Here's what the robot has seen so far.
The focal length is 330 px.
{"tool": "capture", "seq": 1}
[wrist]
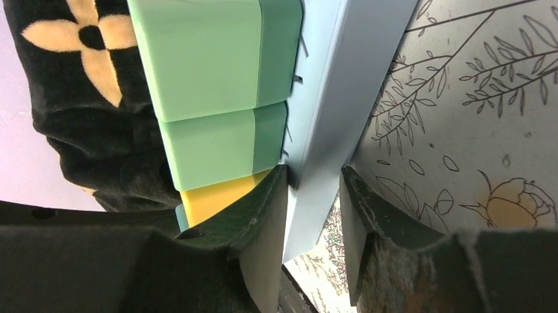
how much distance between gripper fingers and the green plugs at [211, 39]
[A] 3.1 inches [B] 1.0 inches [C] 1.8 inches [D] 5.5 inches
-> [A] 3.1 inches
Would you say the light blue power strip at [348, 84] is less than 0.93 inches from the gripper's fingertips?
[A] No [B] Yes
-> [A] No
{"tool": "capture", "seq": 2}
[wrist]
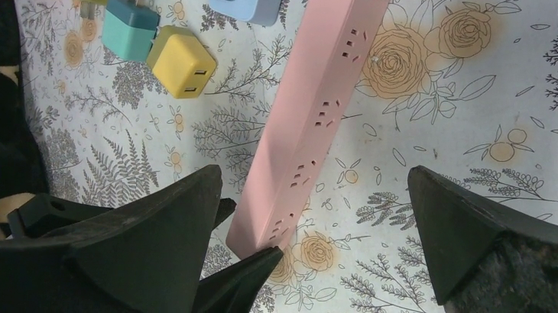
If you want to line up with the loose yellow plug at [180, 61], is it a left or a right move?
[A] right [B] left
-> [B] left
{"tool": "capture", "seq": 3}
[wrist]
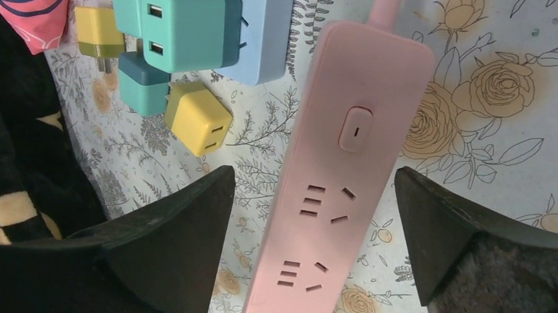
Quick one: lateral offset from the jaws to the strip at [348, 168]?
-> right: 0.5 inches
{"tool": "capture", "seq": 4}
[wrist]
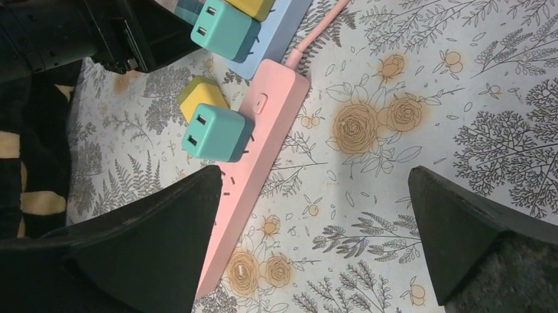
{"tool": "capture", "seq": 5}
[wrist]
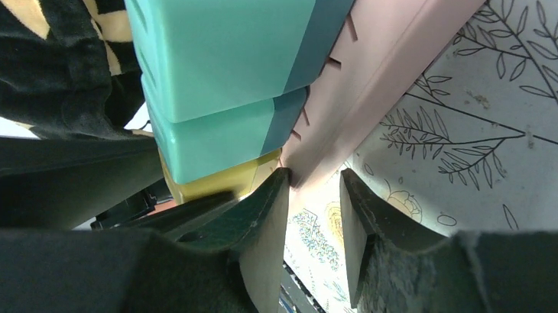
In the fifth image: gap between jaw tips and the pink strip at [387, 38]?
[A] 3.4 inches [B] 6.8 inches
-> [A] 3.4 inches
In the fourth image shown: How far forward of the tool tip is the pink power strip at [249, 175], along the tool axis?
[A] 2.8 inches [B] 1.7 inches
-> [A] 2.8 inches
